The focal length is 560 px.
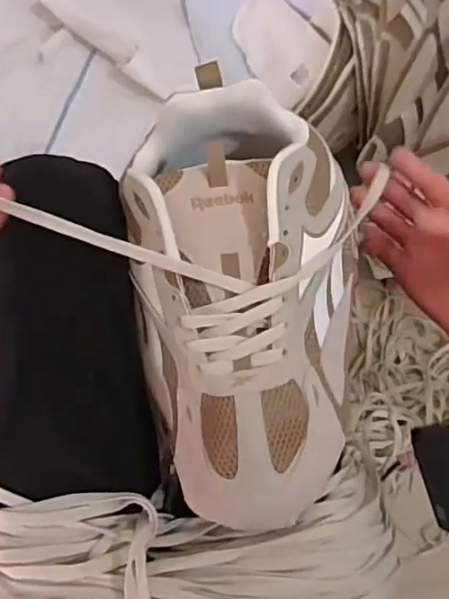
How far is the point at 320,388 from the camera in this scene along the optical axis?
34.4 cm

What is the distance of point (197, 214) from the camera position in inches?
13.05

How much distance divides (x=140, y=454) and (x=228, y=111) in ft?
0.78

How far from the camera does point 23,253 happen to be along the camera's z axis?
12.29 inches

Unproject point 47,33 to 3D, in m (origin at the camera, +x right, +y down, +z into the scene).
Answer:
(-0.222, -0.330, 0.697)

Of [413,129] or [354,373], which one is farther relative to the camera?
[354,373]

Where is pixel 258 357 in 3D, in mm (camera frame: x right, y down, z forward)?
(20, 35, 331)

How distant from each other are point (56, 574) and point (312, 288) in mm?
234

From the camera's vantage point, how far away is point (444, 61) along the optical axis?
572mm

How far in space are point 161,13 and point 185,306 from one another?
21.19 inches

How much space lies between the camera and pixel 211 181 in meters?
0.34

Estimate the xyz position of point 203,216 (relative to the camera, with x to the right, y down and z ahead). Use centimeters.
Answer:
(-1.3, -4.9, 33.2)

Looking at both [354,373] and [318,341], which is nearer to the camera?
[318,341]

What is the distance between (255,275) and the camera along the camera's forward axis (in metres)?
0.34

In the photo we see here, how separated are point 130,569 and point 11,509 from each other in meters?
0.08

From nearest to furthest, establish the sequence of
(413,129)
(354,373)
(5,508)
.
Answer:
(5,508), (413,129), (354,373)

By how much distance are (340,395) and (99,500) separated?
166mm

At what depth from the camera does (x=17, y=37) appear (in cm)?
67.5

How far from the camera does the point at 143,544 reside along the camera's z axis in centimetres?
34.0

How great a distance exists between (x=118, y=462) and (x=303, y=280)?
0.17 m

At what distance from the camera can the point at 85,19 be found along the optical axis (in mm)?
678

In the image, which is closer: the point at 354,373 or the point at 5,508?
the point at 5,508

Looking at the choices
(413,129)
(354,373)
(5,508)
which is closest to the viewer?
(5,508)
